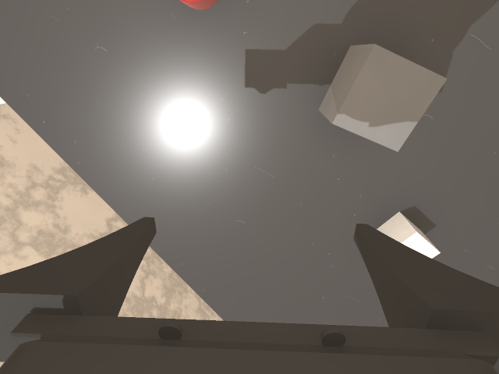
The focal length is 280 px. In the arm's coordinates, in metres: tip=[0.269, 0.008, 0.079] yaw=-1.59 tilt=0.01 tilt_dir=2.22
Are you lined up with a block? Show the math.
Block: at (380, 95)
Going straight down, the gripper lands at: (258, 133)
Gap right in the image ≈ 0.075 m
Gap up in the image ≈ 0.039 m
Image right, in the arm's axes = (cos(yaw), sin(yaw)) = (cos(-1.59), sin(-1.59)) = (-0.019, -1.000)
Image up, in the arm's axes = (-sin(yaw), cos(yaw)) = (1.000, -0.019)
Move = gap right · image right + gap up · image up = 0.075 · (-0.019, -1.000) + 0.039 · (1.000, -0.019) = (0.038, -0.076) m
Target = tip + move = (0.269, 0.008) + (0.038, -0.076) = (0.307, -0.068) m
Distance to move = √(0.038² + (-0.076)²) = 0.085 m
Lined up (within 0.02 m)? 0.085 ≥ 0.02, so no
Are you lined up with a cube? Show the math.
Cube: at (408, 234)
Going straight down, the gripper lands at: (258, 133)
Gap right in the image ≈ 0.133 m
Gap up in the image ≈ -0.077 m
Image right, in the arm's axes = (cos(yaw), sin(yaw)) = (cos(-1.59), sin(-1.59)) = (-0.019, -1.000)
Image up, in the arm's axes = (-sin(yaw), cos(yaw)) = (1.000, -0.019)
Move = gap right · image right + gap up · image up = 0.133 · (-0.019, -1.000) + (-0.077) · (1.000, -0.019) = (-0.080, -0.132) m
Target = tip + move = (0.269, 0.008) + (-0.080, -0.132) = (0.189, -0.124) m
Distance to move = √((-0.080)² + (-0.132)²) = 0.154 m
Lined up (within 0.02 m)? 0.154 ≥ 0.02, so no
